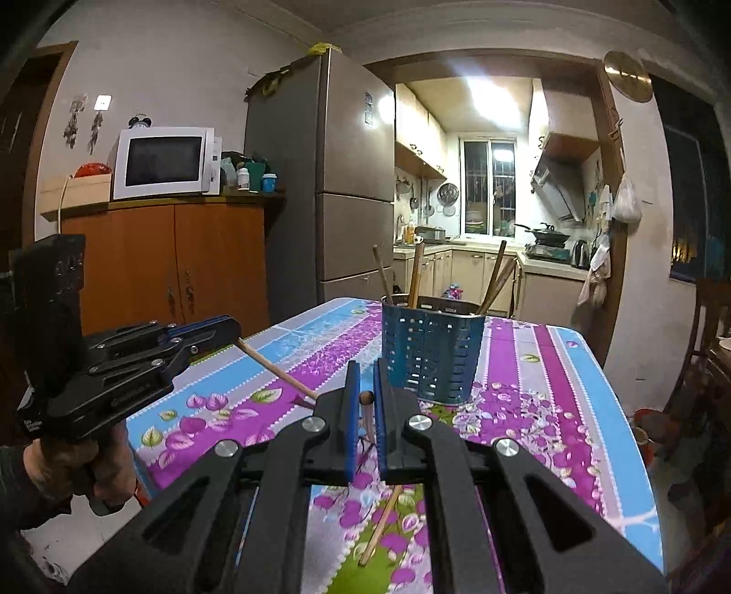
Where along the depth axis is pixel (564, 230), counting from the camera?
A) 3.8 meters
B) 2.2 meters
=> B
Work out how far the blue perforated utensil holder at (432, 354) is from the camera's viewpoint.
A) 1.1 meters
B) 0.6 meters
C) 0.4 meters
D) 2.0 meters
=> C
How far off is pixel (501, 181) from whoever took this picture?
A) 1.7 meters
B) 3.1 meters
=> B
How far does pixel (333, 110) lie from the point of view of this shot?
A) 0.9 meters
B) 1.5 meters
=> A
Say the depth of pixel (366, 83).
A) 0.6 meters
B) 1.0 meters
=> B
Is pixel (586, 280) further away from the camera than pixel (589, 218)?
A) Yes
B) No
=> B
